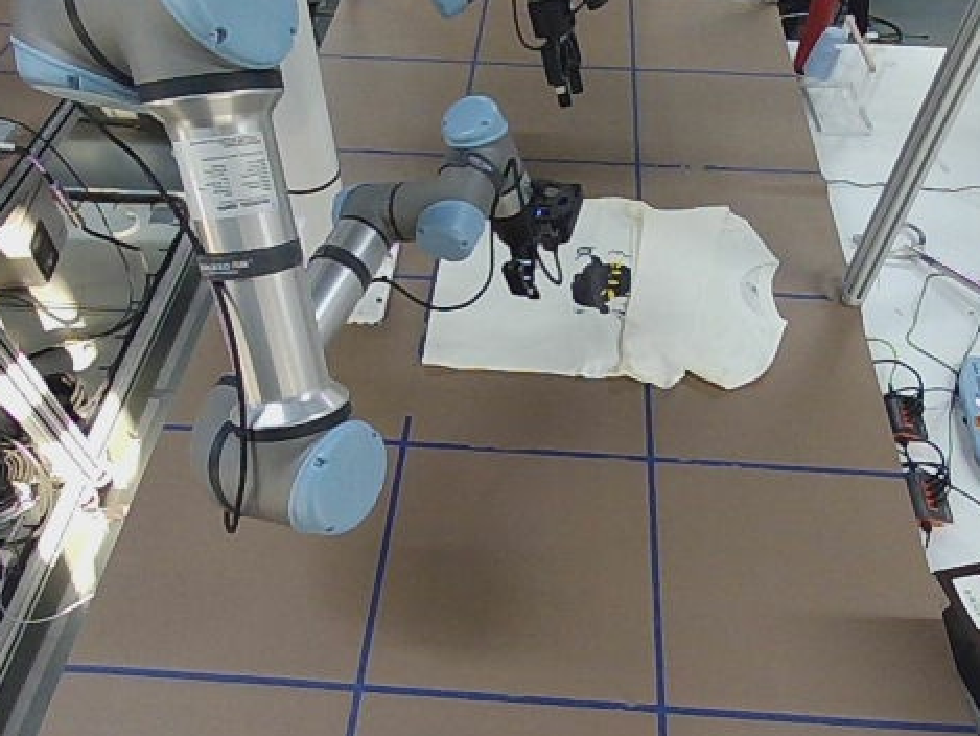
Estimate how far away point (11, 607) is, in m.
1.86
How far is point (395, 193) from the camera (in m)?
0.96
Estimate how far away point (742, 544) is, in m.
1.15
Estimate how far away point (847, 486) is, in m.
1.21
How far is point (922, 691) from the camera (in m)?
1.02
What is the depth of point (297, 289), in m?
0.69
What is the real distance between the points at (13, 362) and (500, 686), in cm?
144.0
